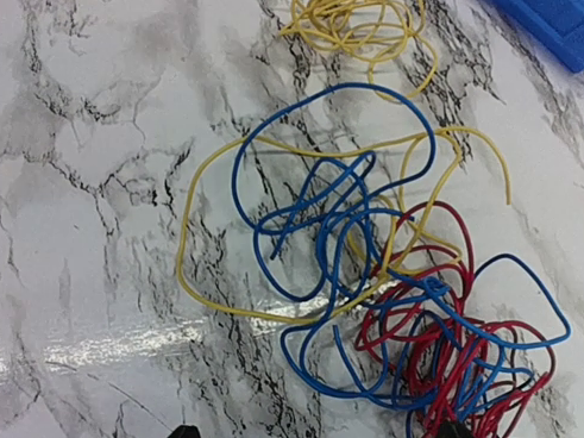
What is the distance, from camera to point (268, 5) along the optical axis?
20.1 cm

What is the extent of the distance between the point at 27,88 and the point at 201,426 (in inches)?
7.02

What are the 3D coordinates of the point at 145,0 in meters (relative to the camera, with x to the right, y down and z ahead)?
(-0.080, -0.118, 0.191)

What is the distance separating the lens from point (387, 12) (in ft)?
0.697

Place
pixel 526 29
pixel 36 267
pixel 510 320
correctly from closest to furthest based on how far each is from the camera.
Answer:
1. pixel 36 267
2. pixel 510 320
3. pixel 526 29

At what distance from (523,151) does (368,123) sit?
96mm

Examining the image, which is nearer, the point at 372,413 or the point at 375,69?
the point at 372,413

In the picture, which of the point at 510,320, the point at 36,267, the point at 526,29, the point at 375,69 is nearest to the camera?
the point at 36,267

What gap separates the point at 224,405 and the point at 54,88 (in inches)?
6.55

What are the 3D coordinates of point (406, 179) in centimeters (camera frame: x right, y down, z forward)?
(5.2, -1.9, 18.4)

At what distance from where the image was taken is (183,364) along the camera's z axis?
0.154m

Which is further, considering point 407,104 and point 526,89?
point 526,89

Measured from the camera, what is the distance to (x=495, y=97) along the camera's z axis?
0.211 metres

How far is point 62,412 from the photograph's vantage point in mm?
140

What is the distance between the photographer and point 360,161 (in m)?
0.186

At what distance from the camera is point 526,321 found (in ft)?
0.594

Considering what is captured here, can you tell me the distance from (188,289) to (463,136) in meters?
0.155

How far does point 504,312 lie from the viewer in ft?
0.592

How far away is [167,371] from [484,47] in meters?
0.248

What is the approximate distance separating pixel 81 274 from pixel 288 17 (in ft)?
0.529

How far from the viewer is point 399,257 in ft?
0.572

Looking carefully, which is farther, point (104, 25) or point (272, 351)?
point (104, 25)

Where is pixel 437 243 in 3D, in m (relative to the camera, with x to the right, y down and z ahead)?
(0.068, 0.011, 0.183)
